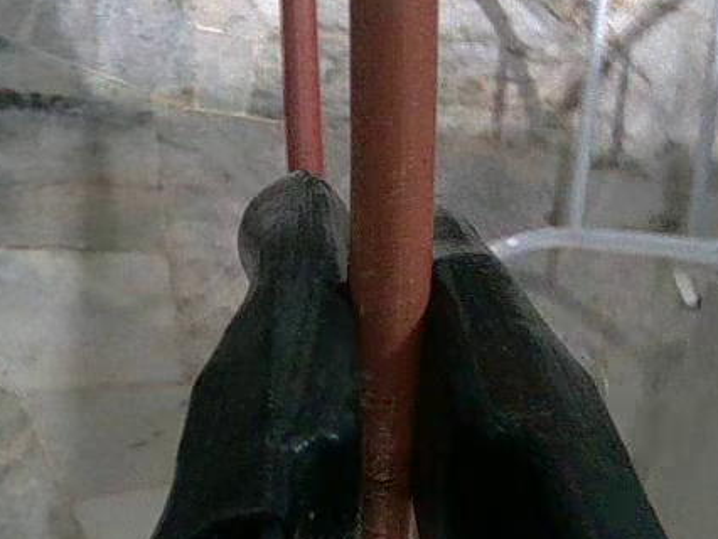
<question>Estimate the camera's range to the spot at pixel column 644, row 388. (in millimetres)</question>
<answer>1081 mm</answer>
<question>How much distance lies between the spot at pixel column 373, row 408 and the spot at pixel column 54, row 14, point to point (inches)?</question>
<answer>26.5 in</answer>
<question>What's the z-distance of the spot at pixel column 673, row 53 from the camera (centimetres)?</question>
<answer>102.4 cm</answer>
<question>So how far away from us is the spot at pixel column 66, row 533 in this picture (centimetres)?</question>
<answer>71.7 cm</answer>
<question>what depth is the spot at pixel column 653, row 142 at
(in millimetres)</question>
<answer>1028 mm</answer>
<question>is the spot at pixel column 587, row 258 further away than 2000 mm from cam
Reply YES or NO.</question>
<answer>NO</answer>
